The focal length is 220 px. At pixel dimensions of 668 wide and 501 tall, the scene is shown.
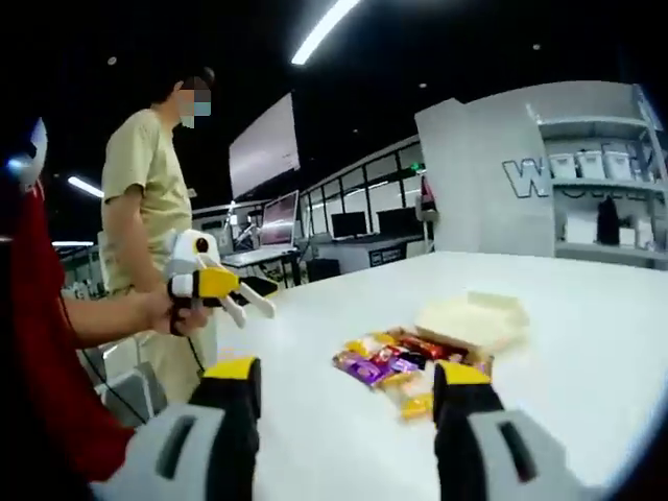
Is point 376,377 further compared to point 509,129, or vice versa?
point 509,129

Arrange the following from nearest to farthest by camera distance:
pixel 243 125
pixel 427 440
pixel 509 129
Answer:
1. pixel 427 440
2. pixel 509 129
3. pixel 243 125

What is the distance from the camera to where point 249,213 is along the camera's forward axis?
4631 mm

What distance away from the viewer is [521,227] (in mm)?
1764

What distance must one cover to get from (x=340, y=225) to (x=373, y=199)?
1.519 metres

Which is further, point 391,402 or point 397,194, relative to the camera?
point 397,194

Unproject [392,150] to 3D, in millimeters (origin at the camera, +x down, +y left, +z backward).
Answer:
(-1946, -842, -3376)

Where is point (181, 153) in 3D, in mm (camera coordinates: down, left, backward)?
(-1866, 2793, -2607)

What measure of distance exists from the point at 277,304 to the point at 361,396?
0.441 meters

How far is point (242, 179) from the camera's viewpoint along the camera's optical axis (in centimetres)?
96.6

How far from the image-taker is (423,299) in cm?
50.8

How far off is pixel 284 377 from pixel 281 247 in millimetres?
705

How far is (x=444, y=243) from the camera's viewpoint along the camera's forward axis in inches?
97.62

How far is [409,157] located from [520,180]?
74.84 inches

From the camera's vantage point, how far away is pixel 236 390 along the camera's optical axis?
2.84 inches

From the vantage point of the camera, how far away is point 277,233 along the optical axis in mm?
957

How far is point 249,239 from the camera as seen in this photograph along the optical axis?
423.3cm

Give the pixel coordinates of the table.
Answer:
[585, 344]
